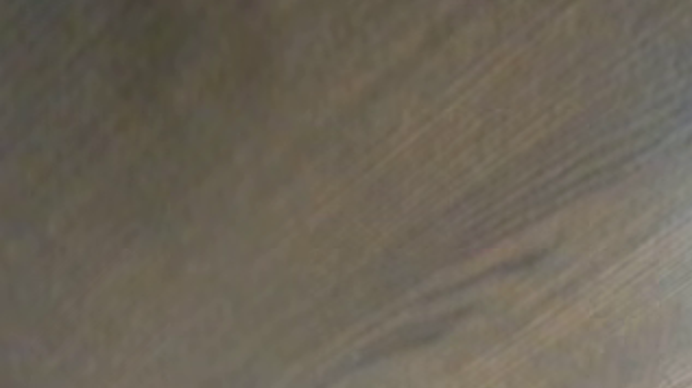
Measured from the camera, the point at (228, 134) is 11 inches away.
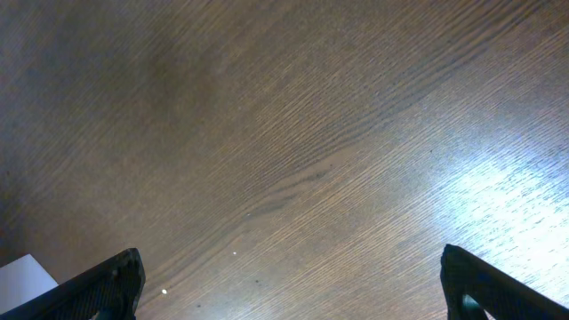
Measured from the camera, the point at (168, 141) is 11 inches away.
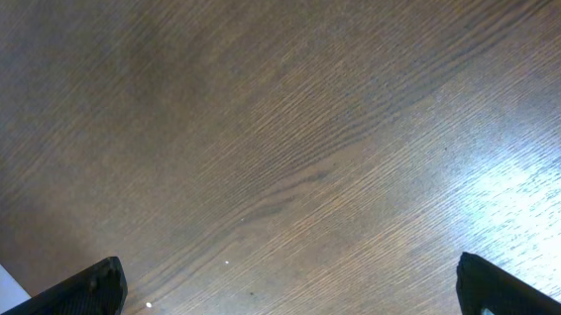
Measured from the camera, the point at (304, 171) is 11 inches away.
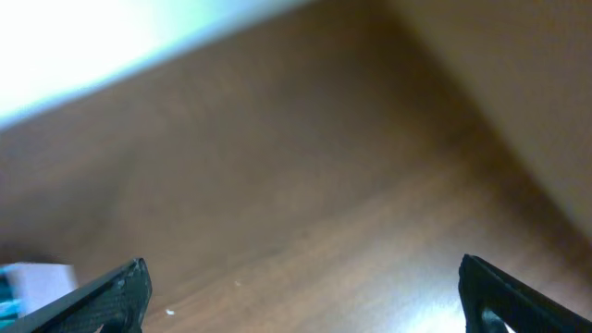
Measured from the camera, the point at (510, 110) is 19 inches away.
